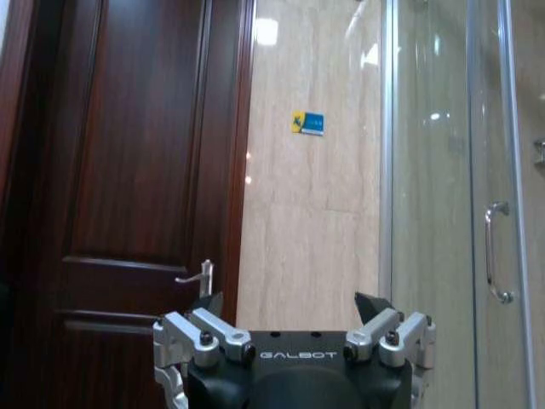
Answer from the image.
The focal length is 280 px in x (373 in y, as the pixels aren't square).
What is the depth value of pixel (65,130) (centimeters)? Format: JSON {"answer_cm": 103.2}
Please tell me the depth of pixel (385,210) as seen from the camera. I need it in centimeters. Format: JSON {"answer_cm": 101.8}
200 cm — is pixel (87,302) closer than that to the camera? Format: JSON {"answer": true}
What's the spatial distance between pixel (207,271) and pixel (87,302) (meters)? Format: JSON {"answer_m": 0.427}
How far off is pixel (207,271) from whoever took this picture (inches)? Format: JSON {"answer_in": 40.5}
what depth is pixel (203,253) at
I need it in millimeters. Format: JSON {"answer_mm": 1043}
